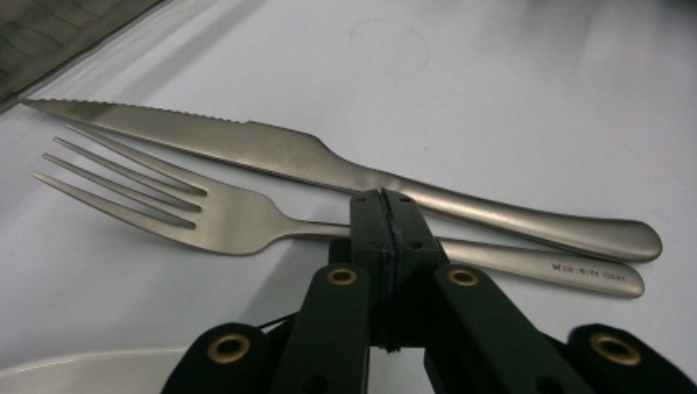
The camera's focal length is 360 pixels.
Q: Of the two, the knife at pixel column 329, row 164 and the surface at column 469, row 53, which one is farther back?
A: the surface at column 469, row 53
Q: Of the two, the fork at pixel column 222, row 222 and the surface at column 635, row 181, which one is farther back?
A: the surface at column 635, row 181
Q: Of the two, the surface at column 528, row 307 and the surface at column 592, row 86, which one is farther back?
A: the surface at column 592, row 86
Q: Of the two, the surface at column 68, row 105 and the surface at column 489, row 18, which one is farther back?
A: the surface at column 489, row 18
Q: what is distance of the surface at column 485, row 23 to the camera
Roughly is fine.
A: 0.19 m
